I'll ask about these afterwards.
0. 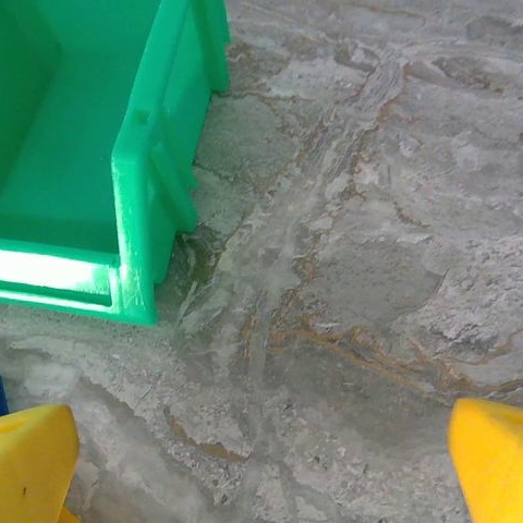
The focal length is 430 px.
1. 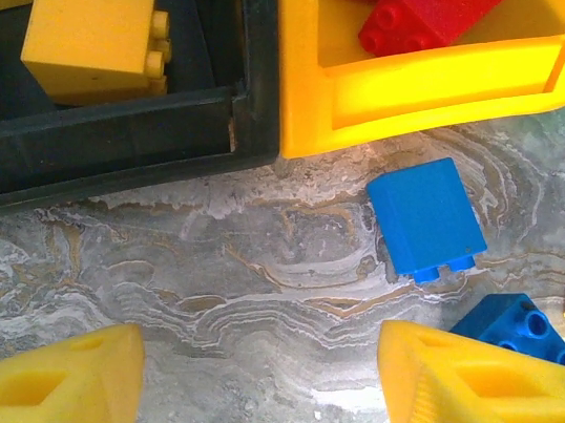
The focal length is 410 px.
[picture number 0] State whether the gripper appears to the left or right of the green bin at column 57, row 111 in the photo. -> Right
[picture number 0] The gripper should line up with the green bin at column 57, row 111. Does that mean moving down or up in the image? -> Up
